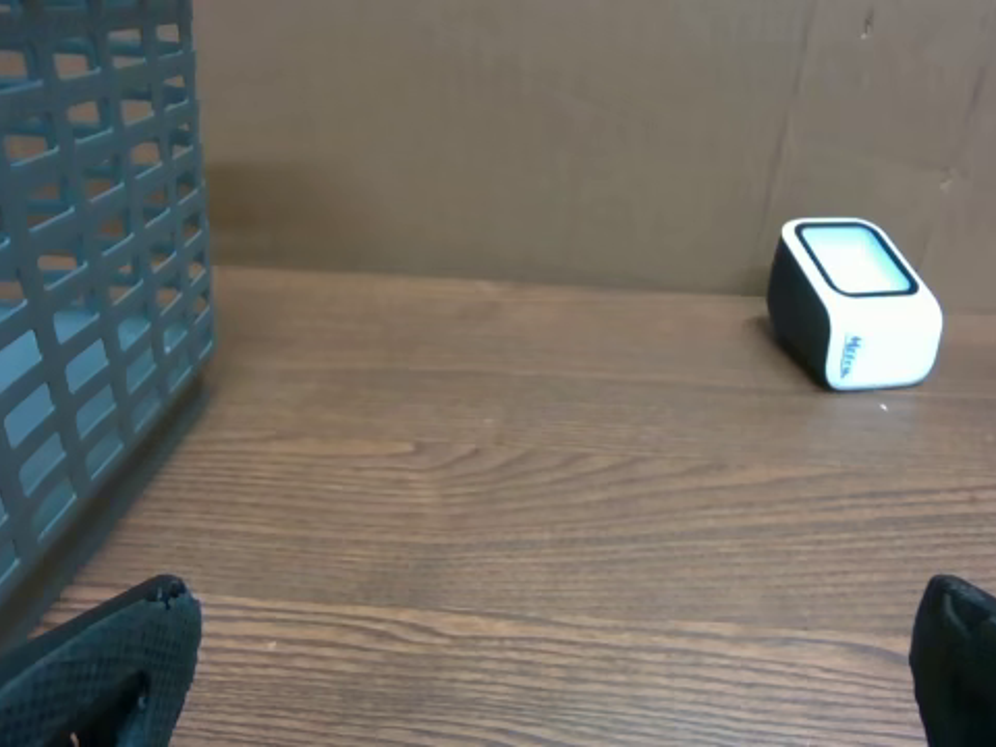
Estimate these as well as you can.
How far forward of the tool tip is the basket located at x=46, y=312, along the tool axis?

~161 mm

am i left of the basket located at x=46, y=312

No

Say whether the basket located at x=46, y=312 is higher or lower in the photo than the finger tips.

Higher

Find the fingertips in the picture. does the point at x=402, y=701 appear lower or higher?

Lower

